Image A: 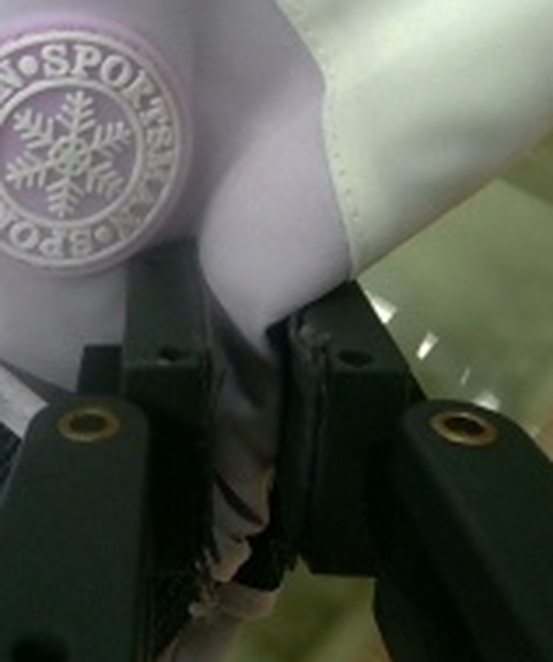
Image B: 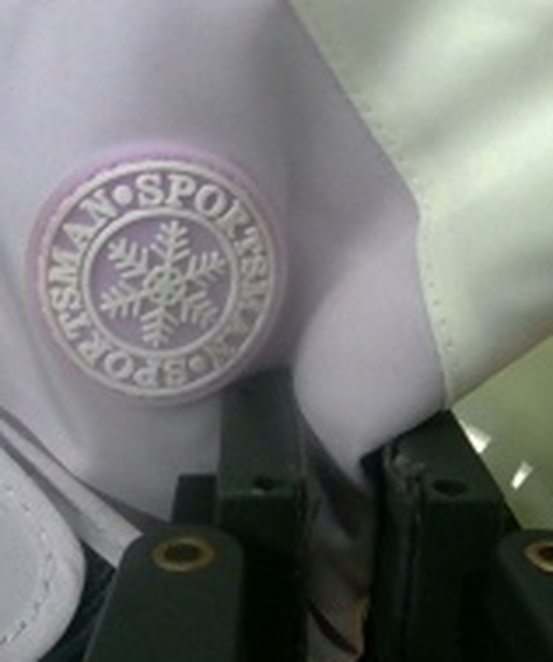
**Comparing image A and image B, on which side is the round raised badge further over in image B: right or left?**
Right.

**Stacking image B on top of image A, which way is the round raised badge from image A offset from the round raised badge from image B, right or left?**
Left.

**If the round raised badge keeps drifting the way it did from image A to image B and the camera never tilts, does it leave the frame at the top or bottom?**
Bottom.

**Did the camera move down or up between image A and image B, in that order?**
Up.

